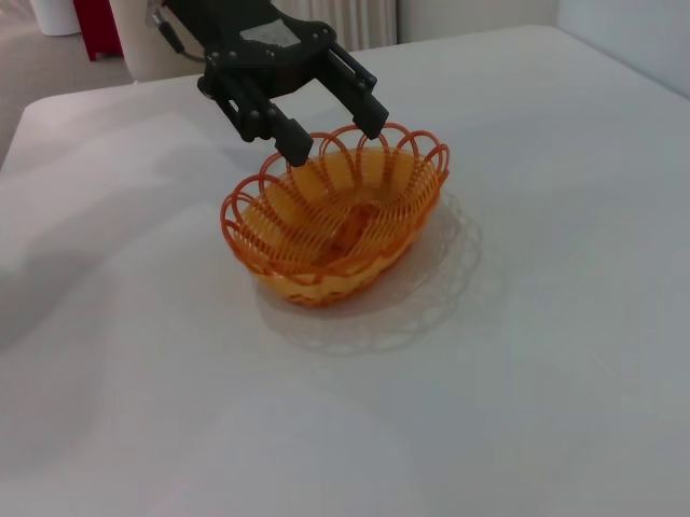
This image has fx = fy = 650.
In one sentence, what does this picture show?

A black robotic gripper is positioned at an orange woven basket on a white table.

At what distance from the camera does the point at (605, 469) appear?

278 millimetres

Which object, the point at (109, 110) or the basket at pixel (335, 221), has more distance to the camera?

the point at (109, 110)

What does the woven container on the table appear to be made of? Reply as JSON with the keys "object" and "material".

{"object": "basket", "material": "plastic"}

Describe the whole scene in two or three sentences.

An orange woven basket with a looped rim sits on a glossy white tabletop, which faintly reflects it. A black two-fingered robotic gripper reaches in from the upper left, with its fingertips over the basket's rim. Part of a grey floor and a red object are visible in the background at the top left.

